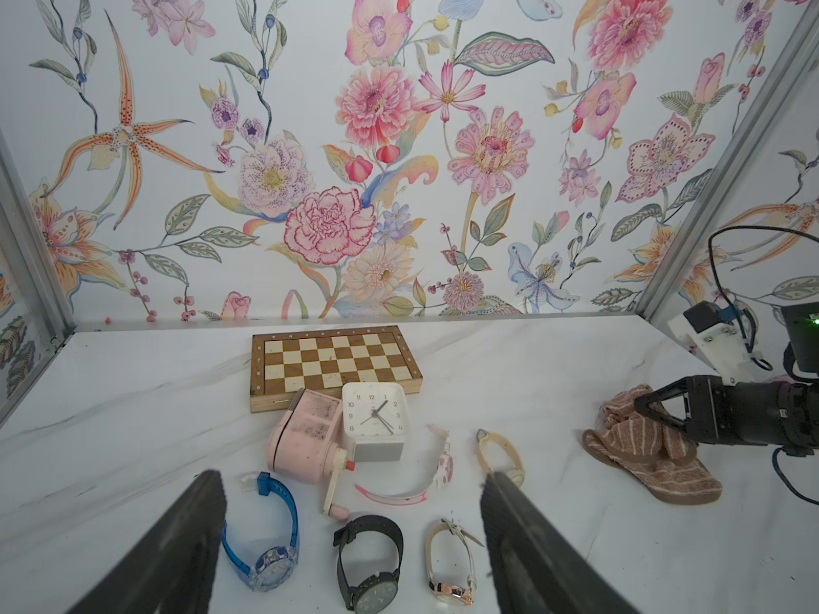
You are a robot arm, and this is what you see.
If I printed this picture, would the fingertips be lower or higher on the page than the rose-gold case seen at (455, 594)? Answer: The fingertips are higher in the picture.
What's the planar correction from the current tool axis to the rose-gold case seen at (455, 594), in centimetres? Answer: Go 7.8cm right and 25.9cm down.
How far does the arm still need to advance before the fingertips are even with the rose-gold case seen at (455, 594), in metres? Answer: Roughly 0.096m ahead of the tips.
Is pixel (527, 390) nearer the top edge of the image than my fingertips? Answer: Yes.
